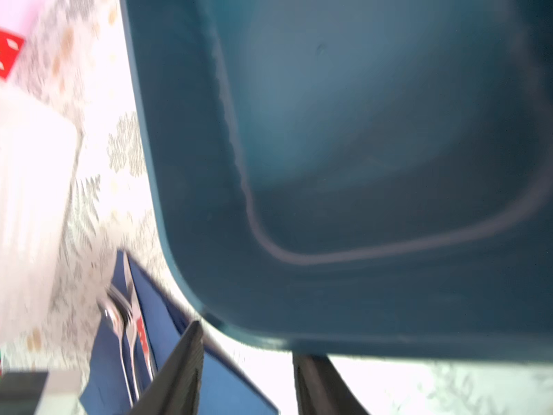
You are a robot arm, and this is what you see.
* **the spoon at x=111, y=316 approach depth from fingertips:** 10.5 centimeters
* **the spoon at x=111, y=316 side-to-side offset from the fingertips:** Left by 13.9 centimeters
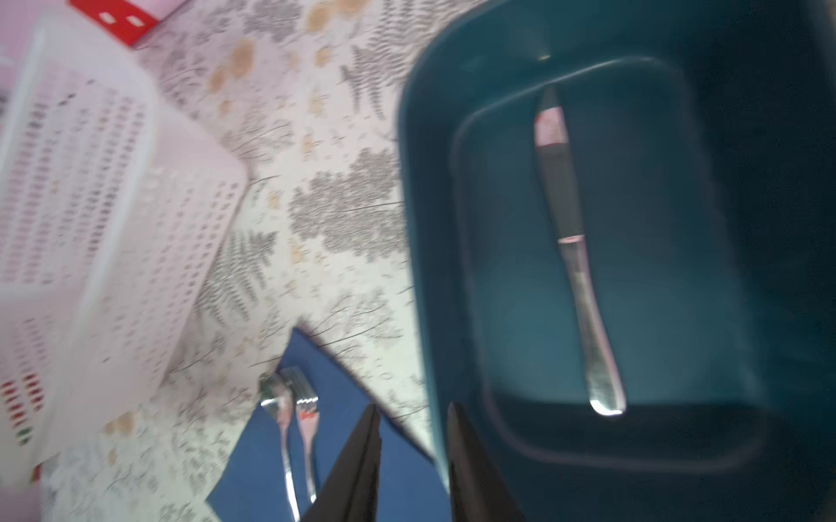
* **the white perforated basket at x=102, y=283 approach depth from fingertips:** 11.9 centimeters
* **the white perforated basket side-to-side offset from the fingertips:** Left by 22.1 centimeters
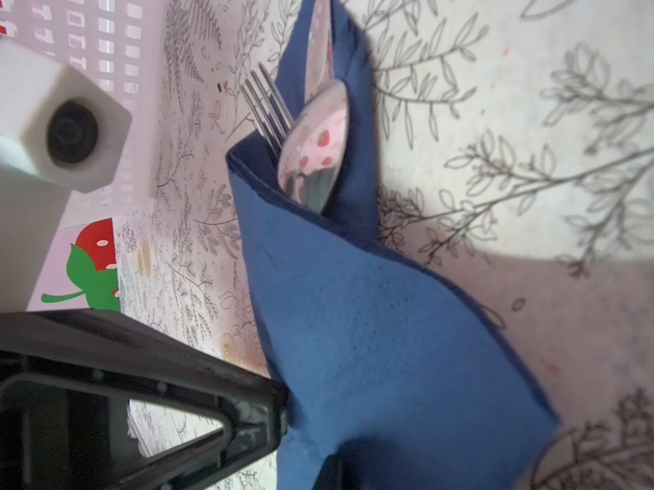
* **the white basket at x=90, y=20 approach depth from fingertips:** 16.4 centimeters
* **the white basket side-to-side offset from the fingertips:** Left by 14.5 centimeters
